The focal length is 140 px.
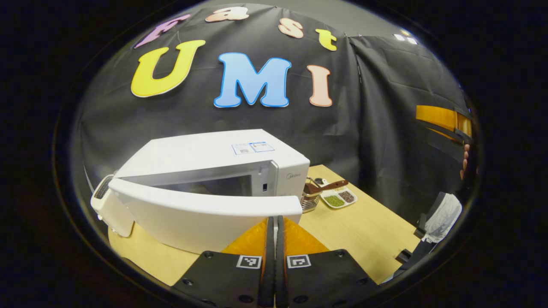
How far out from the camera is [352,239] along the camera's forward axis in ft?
1.03

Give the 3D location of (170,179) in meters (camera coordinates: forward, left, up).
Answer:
(0.181, 0.178, -0.044)

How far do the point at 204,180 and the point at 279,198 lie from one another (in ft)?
0.46

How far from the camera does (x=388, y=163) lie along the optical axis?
687 mm

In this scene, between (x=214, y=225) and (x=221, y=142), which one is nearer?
(x=214, y=225)

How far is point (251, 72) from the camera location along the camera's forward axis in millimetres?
488

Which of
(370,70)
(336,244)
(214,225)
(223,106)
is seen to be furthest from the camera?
(370,70)

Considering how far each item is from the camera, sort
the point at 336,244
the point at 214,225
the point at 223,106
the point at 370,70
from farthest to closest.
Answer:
the point at 370,70, the point at 223,106, the point at 336,244, the point at 214,225

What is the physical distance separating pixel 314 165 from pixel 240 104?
57.8 cm

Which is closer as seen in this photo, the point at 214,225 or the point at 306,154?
the point at 214,225

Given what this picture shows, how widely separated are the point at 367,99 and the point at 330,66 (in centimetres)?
34.5

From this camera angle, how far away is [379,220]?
1.215 feet

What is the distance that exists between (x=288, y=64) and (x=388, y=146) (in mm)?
834

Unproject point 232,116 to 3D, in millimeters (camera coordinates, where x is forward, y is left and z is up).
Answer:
(551, 183, 196)

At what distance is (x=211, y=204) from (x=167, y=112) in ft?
1.69

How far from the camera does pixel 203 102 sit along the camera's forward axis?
461 mm

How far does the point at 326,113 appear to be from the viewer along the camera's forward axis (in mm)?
743

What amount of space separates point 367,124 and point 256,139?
796mm

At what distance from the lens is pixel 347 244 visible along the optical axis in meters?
0.30

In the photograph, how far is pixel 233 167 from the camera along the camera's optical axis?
22.8 cm

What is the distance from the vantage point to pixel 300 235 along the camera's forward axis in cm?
9.4

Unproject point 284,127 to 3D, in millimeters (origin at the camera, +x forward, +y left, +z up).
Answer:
(676, -49, 167)
